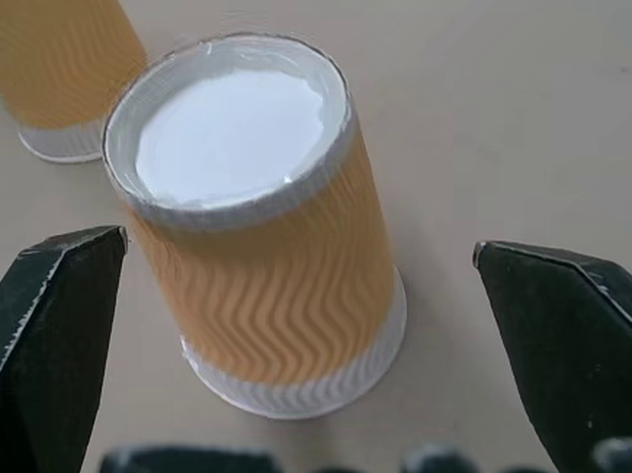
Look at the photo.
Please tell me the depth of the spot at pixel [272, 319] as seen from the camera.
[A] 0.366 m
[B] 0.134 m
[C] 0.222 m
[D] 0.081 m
B

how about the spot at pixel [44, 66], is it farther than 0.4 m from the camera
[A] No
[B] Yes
A

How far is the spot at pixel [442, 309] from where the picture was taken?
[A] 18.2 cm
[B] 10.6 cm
A

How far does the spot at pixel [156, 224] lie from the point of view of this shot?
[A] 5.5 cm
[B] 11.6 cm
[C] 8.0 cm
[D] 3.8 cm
B

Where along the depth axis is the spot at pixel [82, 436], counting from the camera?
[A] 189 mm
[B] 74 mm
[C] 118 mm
B

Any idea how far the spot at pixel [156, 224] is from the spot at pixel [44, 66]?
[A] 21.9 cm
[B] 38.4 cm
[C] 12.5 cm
C

